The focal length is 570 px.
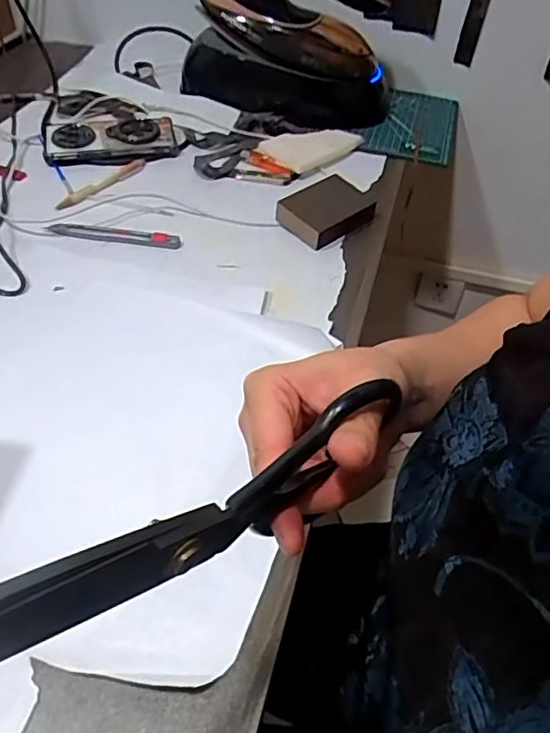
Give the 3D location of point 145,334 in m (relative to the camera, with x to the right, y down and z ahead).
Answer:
(-0.123, -0.031, 0.547)

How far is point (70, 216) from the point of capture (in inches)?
25.54

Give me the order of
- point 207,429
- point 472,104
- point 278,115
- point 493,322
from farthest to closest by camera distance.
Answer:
point 472,104, point 278,115, point 207,429, point 493,322

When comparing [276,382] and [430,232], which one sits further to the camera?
[430,232]

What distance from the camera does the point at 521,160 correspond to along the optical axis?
37.32 inches

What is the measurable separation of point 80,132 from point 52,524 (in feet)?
1.794

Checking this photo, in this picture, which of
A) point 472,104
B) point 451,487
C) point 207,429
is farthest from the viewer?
point 472,104

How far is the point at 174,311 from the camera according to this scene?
561 mm

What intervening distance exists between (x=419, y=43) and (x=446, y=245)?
0.391 m

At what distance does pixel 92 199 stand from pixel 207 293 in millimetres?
213

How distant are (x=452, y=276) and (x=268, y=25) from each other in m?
0.578

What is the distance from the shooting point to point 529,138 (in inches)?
36.46

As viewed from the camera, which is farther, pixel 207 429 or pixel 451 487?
pixel 207 429

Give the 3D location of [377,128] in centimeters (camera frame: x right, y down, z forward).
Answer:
(15.0, -34.8, 83.0)

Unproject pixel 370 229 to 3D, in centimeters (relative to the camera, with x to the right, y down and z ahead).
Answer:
(11.3, -16.3, 67.6)

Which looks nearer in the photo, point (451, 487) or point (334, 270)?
point (451, 487)

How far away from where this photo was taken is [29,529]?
408mm

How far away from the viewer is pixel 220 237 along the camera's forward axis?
649 mm

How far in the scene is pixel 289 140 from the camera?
2.505 feet

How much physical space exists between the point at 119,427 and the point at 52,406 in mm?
61

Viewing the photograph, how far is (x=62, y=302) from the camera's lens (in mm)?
567

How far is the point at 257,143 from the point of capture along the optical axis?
2.551 ft

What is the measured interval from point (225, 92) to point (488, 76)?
41.7 cm
